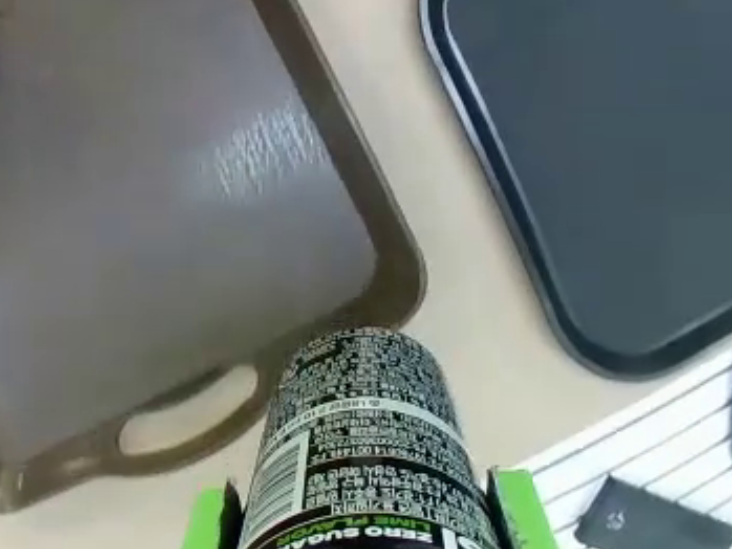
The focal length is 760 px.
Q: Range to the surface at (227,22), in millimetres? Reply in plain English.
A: From the viewpoint of this photo, the surface at (227,22) is 361 millimeters away.
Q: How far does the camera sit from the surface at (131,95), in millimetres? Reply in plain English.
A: The range from the camera to the surface at (131,95) is 364 millimeters.
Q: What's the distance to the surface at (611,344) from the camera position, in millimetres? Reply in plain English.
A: The camera's distance to the surface at (611,344) comes out to 415 millimeters.
